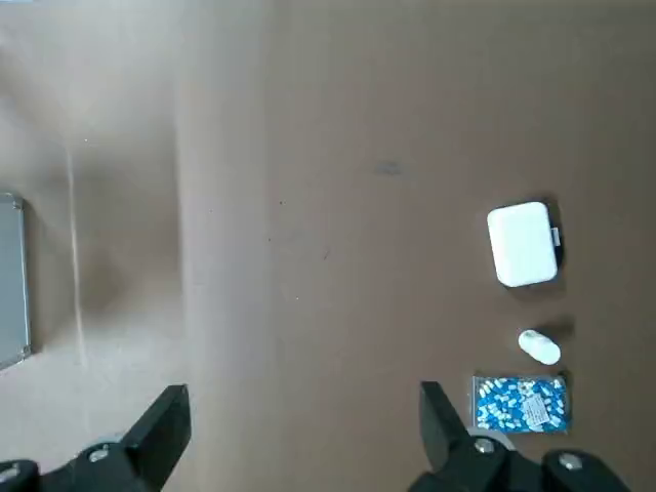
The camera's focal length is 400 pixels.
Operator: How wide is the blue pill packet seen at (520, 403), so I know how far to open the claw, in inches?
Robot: Around 3.2 in, I'd say.
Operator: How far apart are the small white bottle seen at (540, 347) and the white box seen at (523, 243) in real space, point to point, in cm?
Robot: They're about 14.1 cm apart.
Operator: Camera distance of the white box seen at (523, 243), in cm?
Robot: About 53.1 cm from the camera.
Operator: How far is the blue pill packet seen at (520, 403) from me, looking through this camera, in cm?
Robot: Roughly 56.7 cm.
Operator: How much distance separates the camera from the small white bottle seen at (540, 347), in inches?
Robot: 20.6 in from the camera.
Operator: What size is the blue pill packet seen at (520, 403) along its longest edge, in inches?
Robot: Roughly 5.5 in at its longest.
